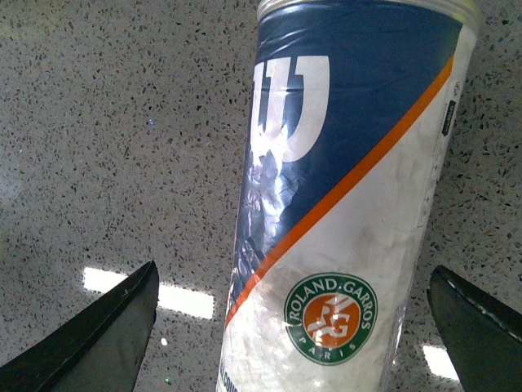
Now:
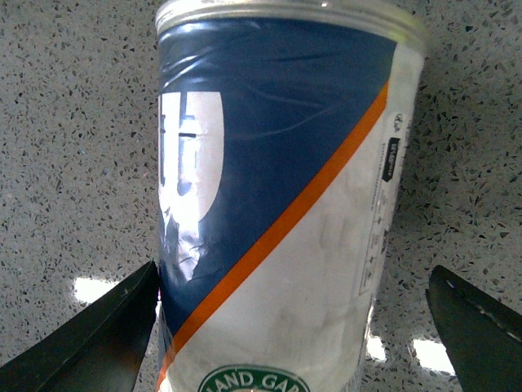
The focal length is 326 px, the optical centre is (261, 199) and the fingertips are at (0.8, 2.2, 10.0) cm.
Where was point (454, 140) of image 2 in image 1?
[487, 119]
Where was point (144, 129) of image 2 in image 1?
[209, 103]
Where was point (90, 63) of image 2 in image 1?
[165, 44]
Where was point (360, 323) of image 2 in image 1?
[414, 254]
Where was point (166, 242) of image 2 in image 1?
[262, 180]
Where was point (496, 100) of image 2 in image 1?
out of view
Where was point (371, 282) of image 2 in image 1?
[425, 219]
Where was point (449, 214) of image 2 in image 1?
[479, 184]
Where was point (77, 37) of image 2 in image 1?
[155, 21]
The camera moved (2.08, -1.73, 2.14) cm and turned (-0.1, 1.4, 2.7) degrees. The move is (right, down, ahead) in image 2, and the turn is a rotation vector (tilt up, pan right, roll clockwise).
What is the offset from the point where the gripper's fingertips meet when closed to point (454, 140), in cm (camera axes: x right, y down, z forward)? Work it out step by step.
In image 1: (487, 119)
Lens distortion: small
With the camera's turn undone = (487, 119) rotated by (0.1, -1.4, -2.7) degrees = (472, 109)
Parallax in y = 109 - 140 = -31 px
Pixels from centre = 109 - 199 = -90 px
Depth = (focal length * move down - pixels from centre * move ahead) / parallax = (326 * (-1.73) - (-90) * 2.14) / (-31) = (-563.98 - (-192.6)) / (-31) = -371.38 / (-31) = 12.0 cm
Right of the camera = (x - centre x) * depth / focal length = (454 - 261) * 12.0 / 326 = 7.1 cm
Down from the camera = (y - centre y) * depth / focal length = (140 - 199) * 12.0 / 326 = -2.2 cm
From the fingertips = (right, down, depth) - fingertips = (7.1, -2.2, 12.0) - (0.8, 2.2, 10.0) = (6.3, -4.4, 2.0) cm
Would closing now pinch that exact spot? no
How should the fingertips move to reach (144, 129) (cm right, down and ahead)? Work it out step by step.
In image 1: (209, 103)
Lens distortion: small
With the camera's turn undone = (209, 103) rotated by (0.1, -1.4, -2.7) degrees = (196, 105)
Parallax in x = 196 - 144 = 52 px
Pixels from centre = 196 - 261 = -65 px
Depth = (focal length * move right - pixels from centre * move ahead) / parallax = (326 * 2.08 - (-65) * 2.14) / 52 = (678.08 - (-139.1)) / 52 = 817.18 / 52 = 15.7 cm
Right of the camera = (x - centre x) * depth / focal length = (144 - 261) * 15.7 / 326 = -5.6 cm
Down from the camera = (y - centre y) * depth / focal length = (129 - 199) * 15.7 / 326 = -3.4 cm
From the fingertips = (right, down, depth) - fingertips = (-5.6, -3.4, 15.7) - (0.8, 2.2, 10.0) = (-6.4, -5.6, 5.7) cm
Would closing now pinch that exact spot? no
